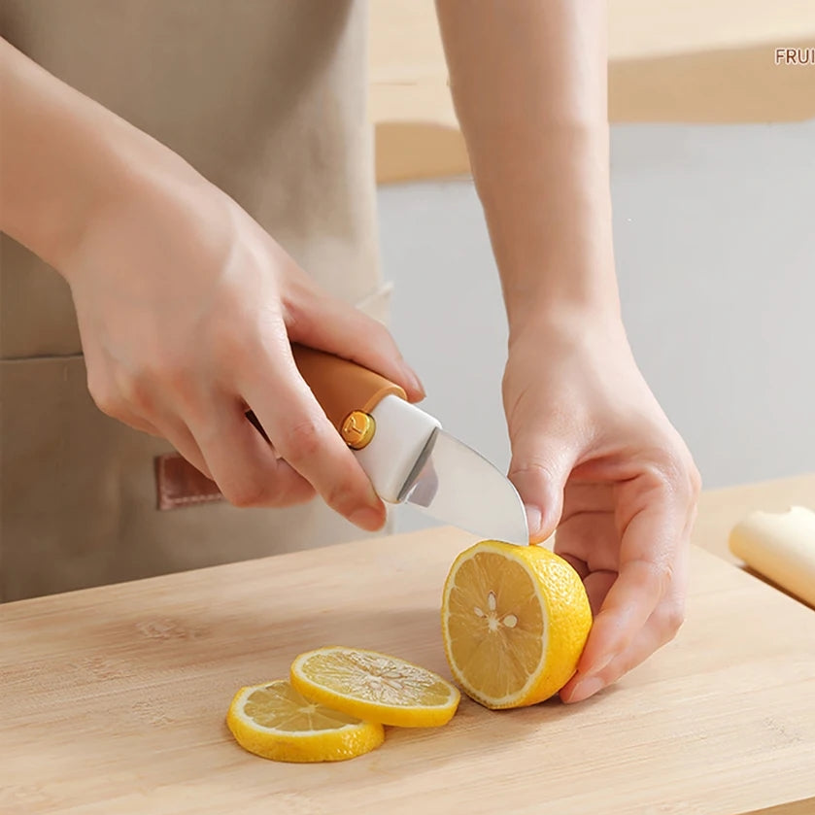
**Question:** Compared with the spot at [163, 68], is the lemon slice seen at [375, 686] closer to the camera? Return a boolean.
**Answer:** True

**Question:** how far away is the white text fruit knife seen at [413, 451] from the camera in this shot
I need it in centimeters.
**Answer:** The white text fruit knife seen at [413, 451] sits about 73 centimeters away.

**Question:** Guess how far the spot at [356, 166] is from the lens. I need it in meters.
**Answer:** Estimated at 0.92 meters.

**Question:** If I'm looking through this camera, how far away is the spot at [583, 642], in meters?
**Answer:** That's 0.74 meters.

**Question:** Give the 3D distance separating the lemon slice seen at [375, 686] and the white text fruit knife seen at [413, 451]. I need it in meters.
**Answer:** That's roughly 0.08 meters.

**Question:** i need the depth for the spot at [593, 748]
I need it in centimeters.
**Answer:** It's roughly 72 centimeters from the lens.

